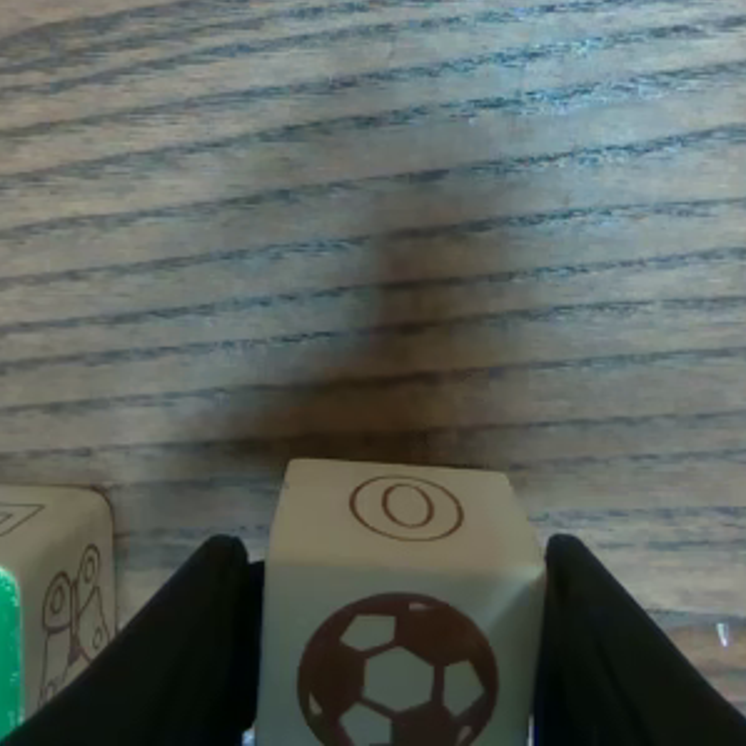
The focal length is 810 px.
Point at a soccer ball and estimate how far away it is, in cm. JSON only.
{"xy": [400, 662], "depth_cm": 7.9}
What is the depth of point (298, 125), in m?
0.120
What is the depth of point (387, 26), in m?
0.118
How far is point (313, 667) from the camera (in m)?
0.080
